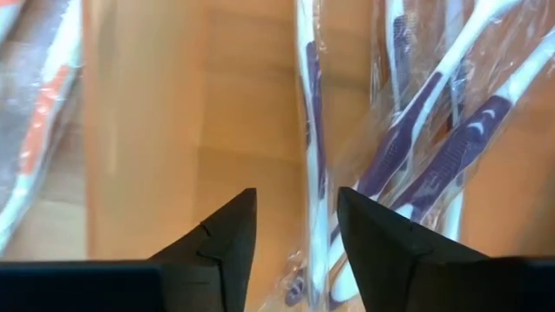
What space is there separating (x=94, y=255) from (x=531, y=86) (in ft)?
0.739

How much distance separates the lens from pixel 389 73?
0.117m

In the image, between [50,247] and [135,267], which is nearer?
[135,267]

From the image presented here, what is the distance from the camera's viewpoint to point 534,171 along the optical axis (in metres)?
0.130

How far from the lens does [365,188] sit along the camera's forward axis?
12.5cm

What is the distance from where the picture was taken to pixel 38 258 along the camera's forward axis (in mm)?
155

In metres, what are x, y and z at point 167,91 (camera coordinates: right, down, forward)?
(-0.048, -0.028, 0.124)

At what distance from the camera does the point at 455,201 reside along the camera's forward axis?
5.22 inches

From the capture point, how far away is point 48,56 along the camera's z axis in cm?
11.9

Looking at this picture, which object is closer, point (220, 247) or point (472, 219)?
point (220, 247)

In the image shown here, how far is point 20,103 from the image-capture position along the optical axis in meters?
0.126

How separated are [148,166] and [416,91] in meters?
0.125

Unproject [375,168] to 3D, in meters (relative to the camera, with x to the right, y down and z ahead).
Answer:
(0.042, 0.005, 0.124)

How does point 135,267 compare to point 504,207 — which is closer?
point 135,267

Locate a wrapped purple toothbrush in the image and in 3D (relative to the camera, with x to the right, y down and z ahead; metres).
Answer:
(310, 121), at (0.015, -0.015, 0.125)

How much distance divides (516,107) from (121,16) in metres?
0.170

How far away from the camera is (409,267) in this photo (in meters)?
0.062

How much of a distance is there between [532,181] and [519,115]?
0.034 meters
